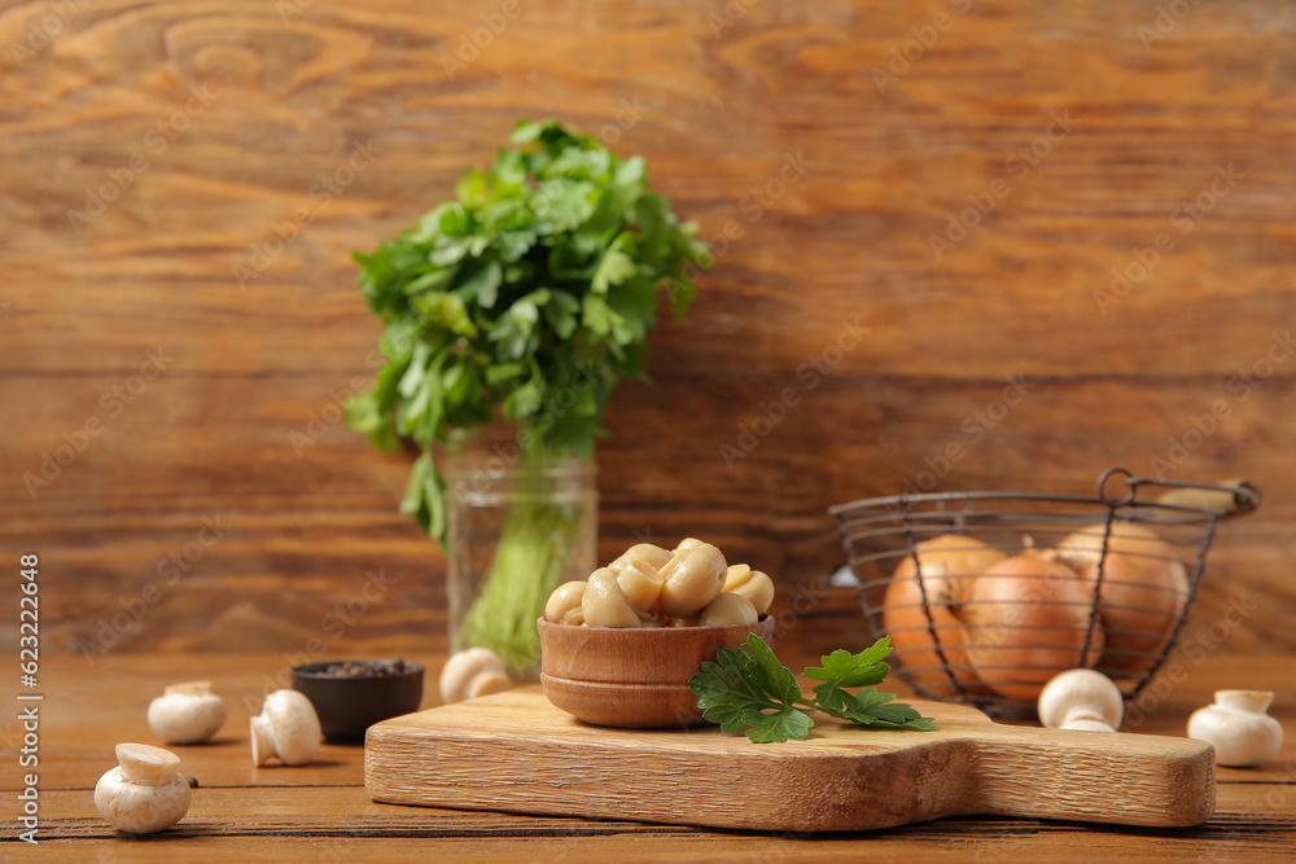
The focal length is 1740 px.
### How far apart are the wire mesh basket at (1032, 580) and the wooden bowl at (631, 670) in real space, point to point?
The distance is about 9.7 in.

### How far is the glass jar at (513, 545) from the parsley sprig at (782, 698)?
The distance is about 12.4 in.

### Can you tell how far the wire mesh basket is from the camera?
Around 34.0 in.

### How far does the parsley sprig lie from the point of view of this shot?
Estimated at 28.6 in.

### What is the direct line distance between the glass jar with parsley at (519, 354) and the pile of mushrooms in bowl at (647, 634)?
Approximately 11.7 in.

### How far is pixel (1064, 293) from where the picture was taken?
Maybe 42.9 in.

